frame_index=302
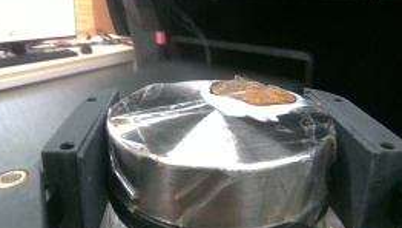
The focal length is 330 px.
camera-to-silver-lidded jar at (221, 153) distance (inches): 2.7
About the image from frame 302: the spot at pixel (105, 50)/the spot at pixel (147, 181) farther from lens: spot at pixel (105, 50)
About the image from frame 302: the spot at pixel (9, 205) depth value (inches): 2.3
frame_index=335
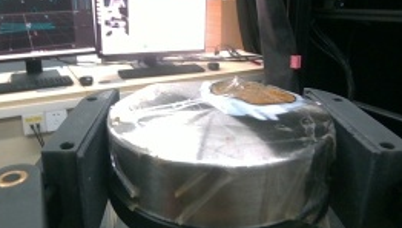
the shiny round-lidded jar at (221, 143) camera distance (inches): 2.8
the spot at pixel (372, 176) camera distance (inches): 2.9
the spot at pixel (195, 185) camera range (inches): 2.6
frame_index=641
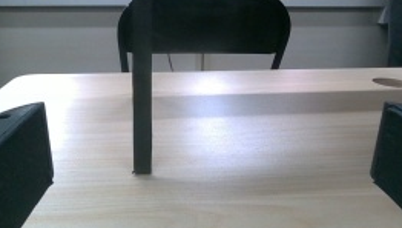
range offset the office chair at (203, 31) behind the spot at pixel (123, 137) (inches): 17.3
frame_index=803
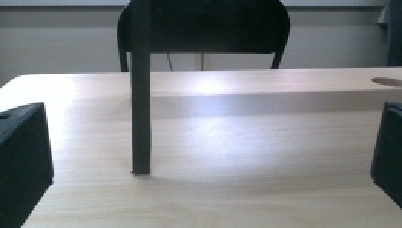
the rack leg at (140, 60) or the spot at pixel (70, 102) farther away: spot at pixel (70, 102)
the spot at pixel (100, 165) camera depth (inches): 11.7
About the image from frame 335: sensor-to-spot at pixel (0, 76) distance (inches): 62.7
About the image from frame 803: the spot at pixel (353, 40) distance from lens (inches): 65.8
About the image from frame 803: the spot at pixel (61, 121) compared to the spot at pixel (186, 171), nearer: spot at pixel (186, 171)
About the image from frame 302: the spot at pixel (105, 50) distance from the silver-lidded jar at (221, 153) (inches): 73.4
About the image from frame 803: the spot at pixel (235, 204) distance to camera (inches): 9.9
